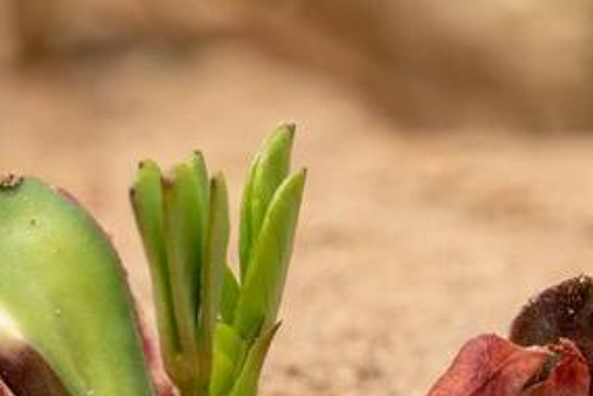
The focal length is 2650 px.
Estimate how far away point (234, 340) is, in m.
0.164
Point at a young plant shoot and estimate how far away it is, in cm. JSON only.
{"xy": [221, 357], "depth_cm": 16.4}
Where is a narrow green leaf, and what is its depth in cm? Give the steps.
Pixel: (157, 251)
Opposite edges: (144, 161), (169, 361)
Span in pixels = √((169 - 144)² + (361 - 161)²) = 202 px
Physical span ≈ 1.2 cm
Distance from the camera = focal length × physical span / span in pixels = 2650 × 1.2 / 202 = 15.7 cm
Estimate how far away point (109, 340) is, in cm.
17.6
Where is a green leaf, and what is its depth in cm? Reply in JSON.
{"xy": [61, 315], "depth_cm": 17.4}
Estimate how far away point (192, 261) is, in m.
0.159
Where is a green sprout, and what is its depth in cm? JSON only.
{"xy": [219, 326], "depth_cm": 16.3}
